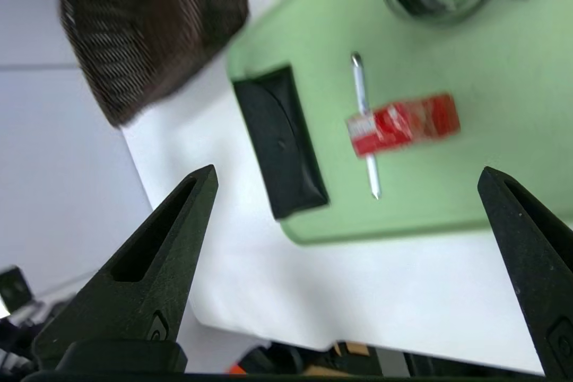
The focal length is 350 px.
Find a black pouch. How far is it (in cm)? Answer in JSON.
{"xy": [268, 98], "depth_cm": 37.3}
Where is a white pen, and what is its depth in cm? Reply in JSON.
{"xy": [357, 68], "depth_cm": 32.4}
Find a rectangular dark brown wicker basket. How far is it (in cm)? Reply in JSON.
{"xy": [145, 41], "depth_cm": 54.3}
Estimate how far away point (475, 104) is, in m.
0.27
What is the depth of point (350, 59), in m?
0.33
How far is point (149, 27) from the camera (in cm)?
52.9
